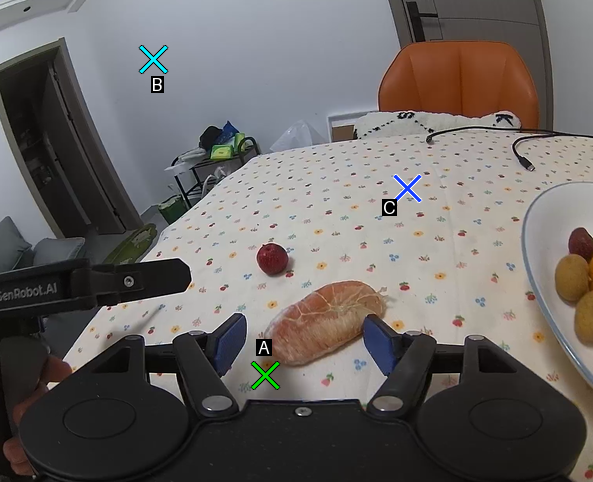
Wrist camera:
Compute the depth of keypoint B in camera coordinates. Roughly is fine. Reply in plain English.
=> The camera sees keypoint B at a depth of 1667 mm.
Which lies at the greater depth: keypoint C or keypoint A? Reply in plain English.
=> Between keypoint C and keypoint A, the greater distance from the camera belongs to keypoint C.
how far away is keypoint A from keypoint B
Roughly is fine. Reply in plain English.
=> Keypoint B and keypoint A sit about 2331 mm from each other.
